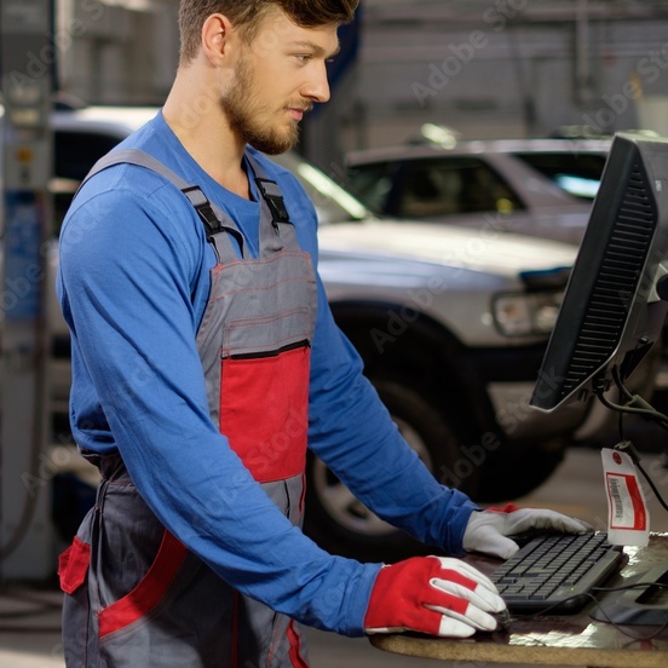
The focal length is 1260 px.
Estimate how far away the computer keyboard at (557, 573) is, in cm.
179.2
